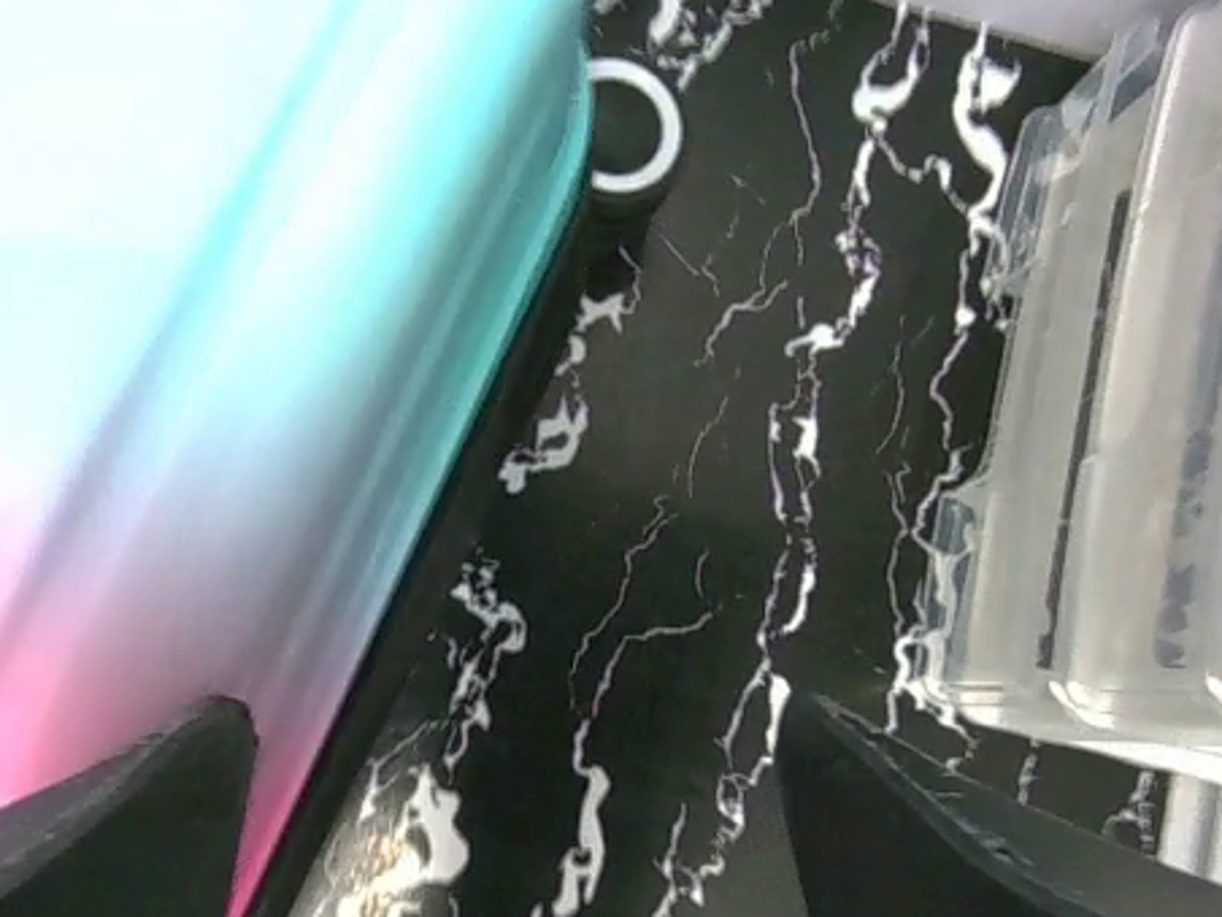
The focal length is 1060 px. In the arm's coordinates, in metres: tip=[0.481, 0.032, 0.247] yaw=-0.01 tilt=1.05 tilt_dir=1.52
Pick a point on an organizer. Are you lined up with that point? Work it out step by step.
Organizer: pixel (1182, 388)
Spot straight below the gripper: (475, 755)
Gap right in the image ≈ 0.199 m
Gap up in the image ≈ 0.099 m
Image right, in the arm's axes = (cos(yaw), sin(yaw)) = (cos(-0.01), sin(-0.01)) = (1.000, -0.010)
Image up, in the arm's axes = (-sin(yaw), cos(yaw)) = (0.010, 1.000)
Move = gap right × image right + gap up × image up = 0.199 × (1.000, -0.010) + 0.099 × (0.010, 1.000) = (0.200, 0.097) m
Target = tip + move = (0.481, 0.032) + (0.200, 0.097) = (0.681, 0.129) m
Distance to move = √(0.200² + 0.097²) = 0.222 m
Lined up (within 0.02 m)? 0.222 ≥ 0.02, so no
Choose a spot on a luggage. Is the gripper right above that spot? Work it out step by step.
Luggage: pixel (47, 331)
Spot straight below the gripper: (475, 755)
Gap right in the image ≈ -0.061 m
Gap up in the image ≈ 0.051 m
Image right, in the arm's axes = (cos(yaw), sin(yaw)) = (cos(-0.01), sin(-0.01)) = (1.000, -0.010)
Image up, in the arm's axes = (-sin(yaw), cos(yaw)) = (0.010, 1.000)
Move = gap right × image right + gap up × image up = -0.061 × (1.000, -0.010) + 0.051 × (0.010, 1.000) = (-0.060, 0.052) m
Target = tip + move = (0.481, 0.032) + (-0.060, 0.052) = (0.421, 0.084) m
Distance to move = √((-0.060)² + 0.052²) = 0.079 m
Lined up (within 0.02 m)? 0.079 ≥ 0.02, so no
